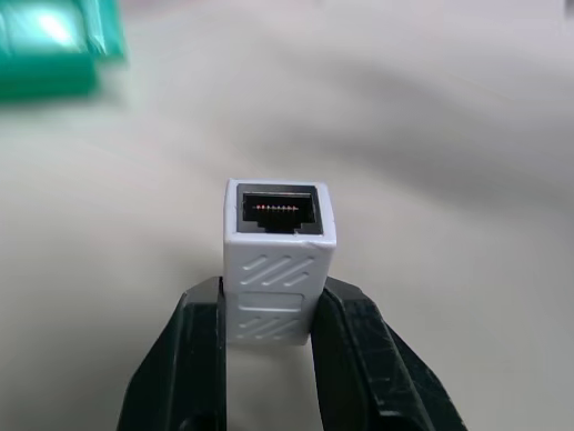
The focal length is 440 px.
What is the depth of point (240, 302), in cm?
8.9
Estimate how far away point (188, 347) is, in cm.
6.9
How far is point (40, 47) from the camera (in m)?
0.161
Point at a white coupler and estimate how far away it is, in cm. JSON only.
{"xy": [277, 259], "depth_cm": 8.2}
